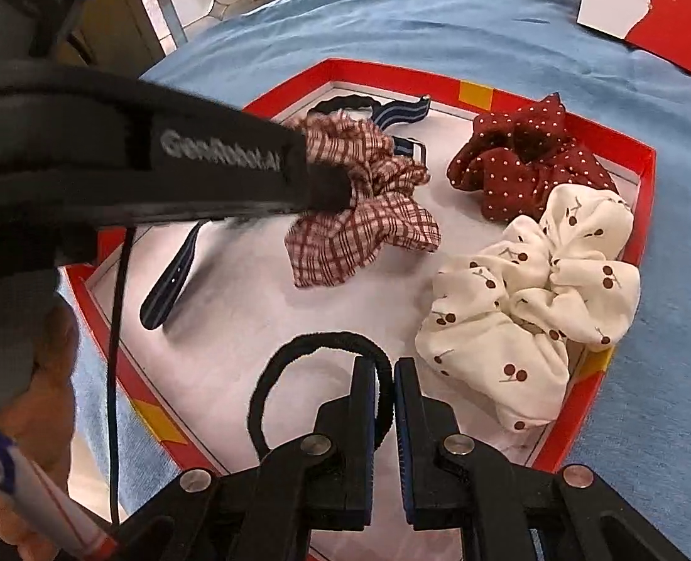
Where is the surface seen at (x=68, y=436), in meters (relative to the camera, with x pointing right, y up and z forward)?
(-0.069, -0.038, 0.071)

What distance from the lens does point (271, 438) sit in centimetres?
14.5

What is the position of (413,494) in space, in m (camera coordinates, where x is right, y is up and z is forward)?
(0.013, -0.044, 0.070)

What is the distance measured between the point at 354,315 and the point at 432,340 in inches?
1.77

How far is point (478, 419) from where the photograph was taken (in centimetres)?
13.4

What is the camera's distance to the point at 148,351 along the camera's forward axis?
0.18 m

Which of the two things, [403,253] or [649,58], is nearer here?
[403,253]

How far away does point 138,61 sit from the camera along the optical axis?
0.71 meters

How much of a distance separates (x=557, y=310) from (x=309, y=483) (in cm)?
9.7

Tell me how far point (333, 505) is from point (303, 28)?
522 millimetres

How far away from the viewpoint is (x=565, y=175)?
15.1 cm

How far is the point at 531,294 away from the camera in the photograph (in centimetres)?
12.5

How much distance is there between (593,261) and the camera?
114mm

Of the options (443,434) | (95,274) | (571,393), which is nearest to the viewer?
(443,434)

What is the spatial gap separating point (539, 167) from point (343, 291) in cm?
11.3

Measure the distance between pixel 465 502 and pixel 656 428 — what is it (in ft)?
0.38

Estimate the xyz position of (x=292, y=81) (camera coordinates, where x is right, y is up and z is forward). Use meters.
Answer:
(-0.045, 0.156, 0.275)

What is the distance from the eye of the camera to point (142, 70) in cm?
72.8

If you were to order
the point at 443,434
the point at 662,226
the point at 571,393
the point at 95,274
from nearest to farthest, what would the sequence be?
the point at 443,434 < the point at 571,393 < the point at 662,226 < the point at 95,274

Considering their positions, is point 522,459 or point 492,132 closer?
point 522,459

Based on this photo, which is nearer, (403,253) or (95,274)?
(403,253)

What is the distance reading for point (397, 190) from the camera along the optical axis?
16.7 centimetres

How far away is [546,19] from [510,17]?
48mm
